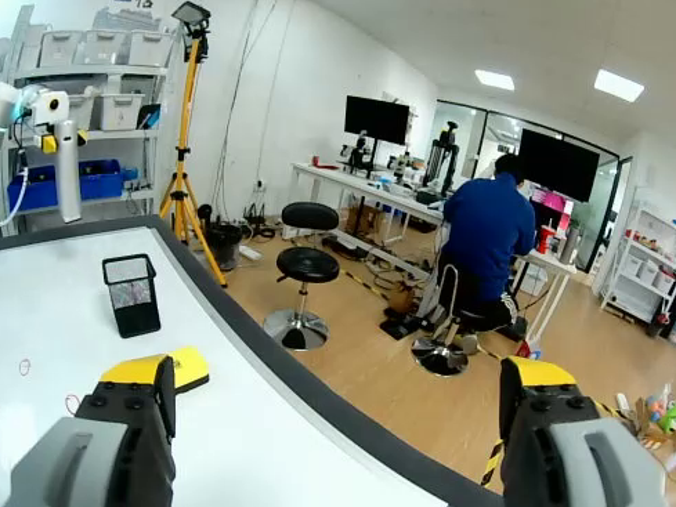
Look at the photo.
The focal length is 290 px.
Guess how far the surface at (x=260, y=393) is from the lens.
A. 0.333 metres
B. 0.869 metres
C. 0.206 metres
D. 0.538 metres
A
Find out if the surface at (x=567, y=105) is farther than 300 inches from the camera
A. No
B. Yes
A
